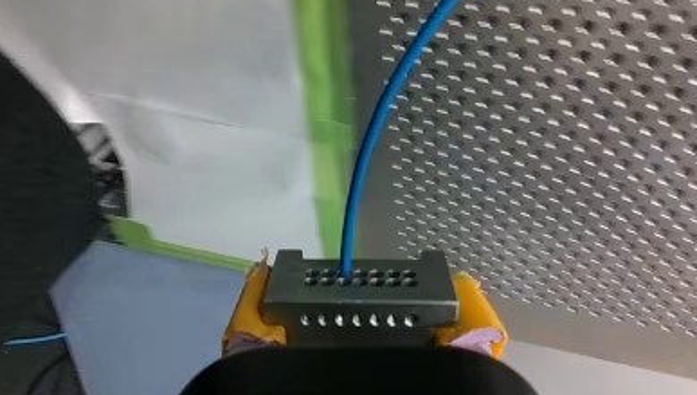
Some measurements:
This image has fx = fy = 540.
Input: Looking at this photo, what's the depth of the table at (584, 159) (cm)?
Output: 40.5 cm
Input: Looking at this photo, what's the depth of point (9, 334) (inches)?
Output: 24.2 in
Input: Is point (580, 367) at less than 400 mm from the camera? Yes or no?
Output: No
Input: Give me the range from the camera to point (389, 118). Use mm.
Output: 440 mm
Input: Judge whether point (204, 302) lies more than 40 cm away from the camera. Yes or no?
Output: Yes
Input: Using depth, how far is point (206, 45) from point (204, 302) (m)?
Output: 0.394 m
